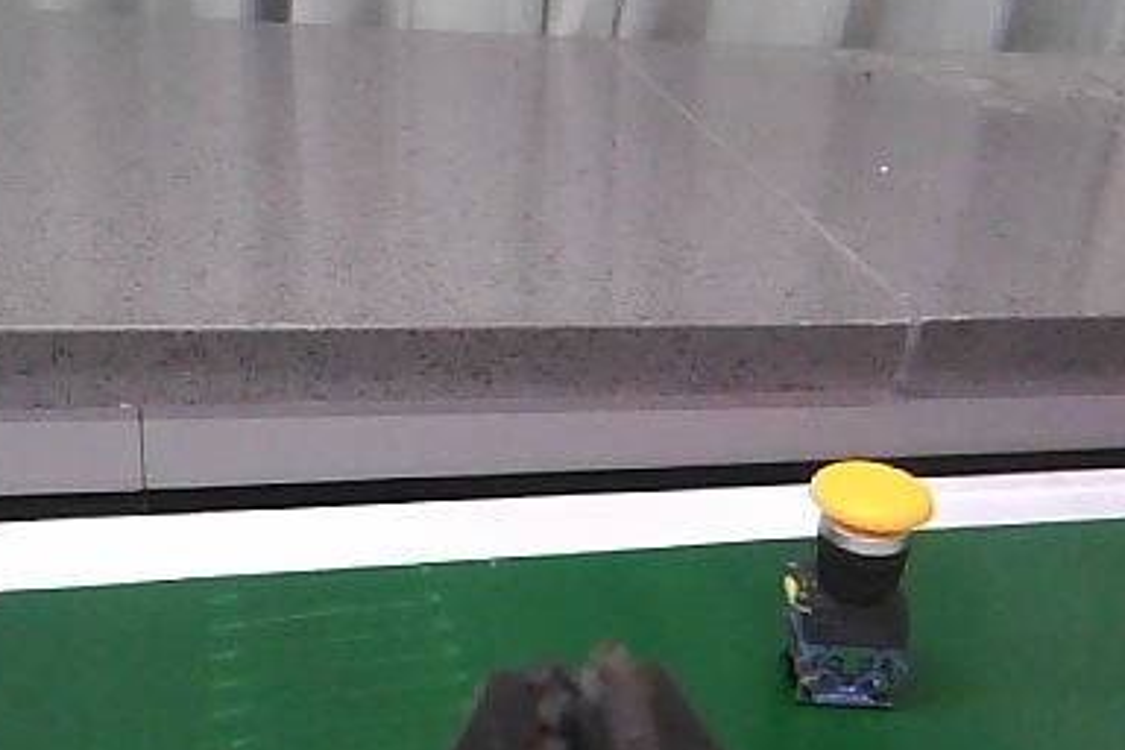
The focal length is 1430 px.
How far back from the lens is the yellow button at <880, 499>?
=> About 445 millimeters from the camera.
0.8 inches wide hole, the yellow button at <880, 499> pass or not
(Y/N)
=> N
